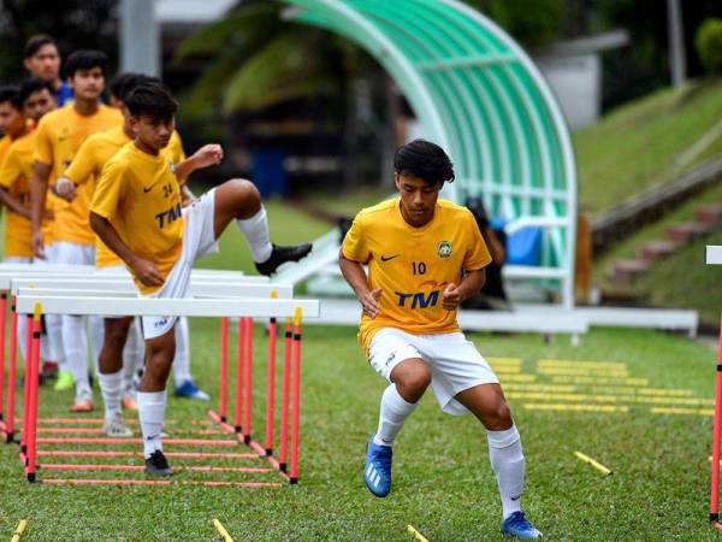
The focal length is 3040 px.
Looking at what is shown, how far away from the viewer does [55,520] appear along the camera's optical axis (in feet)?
47.0

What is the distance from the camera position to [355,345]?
29250mm

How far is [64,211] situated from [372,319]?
6.98 meters

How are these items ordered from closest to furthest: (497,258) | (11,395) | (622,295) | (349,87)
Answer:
(11,395), (497,258), (622,295), (349,87)

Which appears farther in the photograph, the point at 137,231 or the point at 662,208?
the point at 662,208

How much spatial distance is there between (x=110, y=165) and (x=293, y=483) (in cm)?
197

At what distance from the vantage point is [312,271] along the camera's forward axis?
1149 inches

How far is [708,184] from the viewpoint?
43.2m

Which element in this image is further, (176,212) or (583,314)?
(583,314)

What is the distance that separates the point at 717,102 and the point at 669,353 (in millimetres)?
23232

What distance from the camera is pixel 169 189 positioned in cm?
1684

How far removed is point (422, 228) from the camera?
14281 mm

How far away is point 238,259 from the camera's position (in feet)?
159

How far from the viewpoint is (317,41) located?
6787 cm

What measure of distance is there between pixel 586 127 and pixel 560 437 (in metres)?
51.6

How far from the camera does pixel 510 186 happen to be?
1375 inches

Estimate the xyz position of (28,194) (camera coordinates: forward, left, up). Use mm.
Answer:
(23219, 2538, 583)

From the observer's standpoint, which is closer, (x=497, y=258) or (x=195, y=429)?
(x=195, y=429)

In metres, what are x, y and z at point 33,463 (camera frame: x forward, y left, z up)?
(15.87, 1.71, -1.00)

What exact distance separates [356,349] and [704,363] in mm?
3257

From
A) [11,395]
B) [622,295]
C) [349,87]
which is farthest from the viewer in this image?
[349,87]

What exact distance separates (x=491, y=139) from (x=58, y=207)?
15.7 metres

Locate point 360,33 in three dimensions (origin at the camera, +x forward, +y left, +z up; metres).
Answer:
(32.56, 0.01, 2.54)
